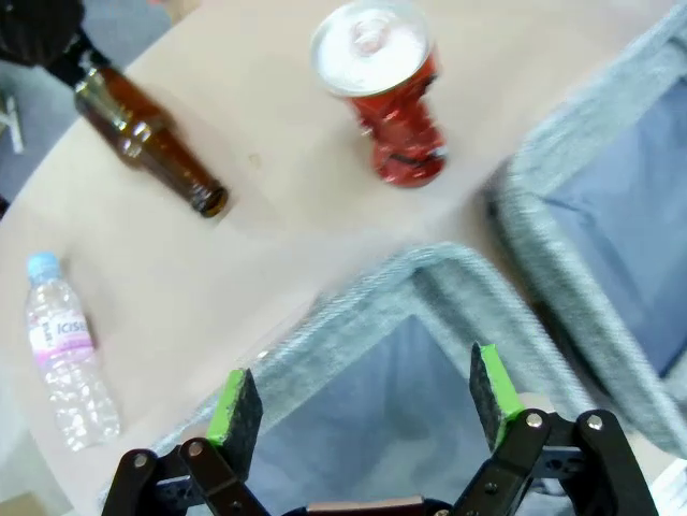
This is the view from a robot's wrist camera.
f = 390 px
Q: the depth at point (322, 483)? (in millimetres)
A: 244 mm
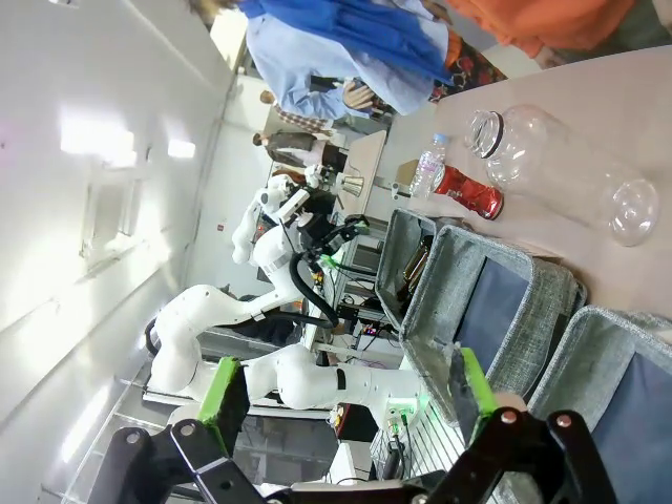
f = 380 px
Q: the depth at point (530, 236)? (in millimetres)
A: 521 mm
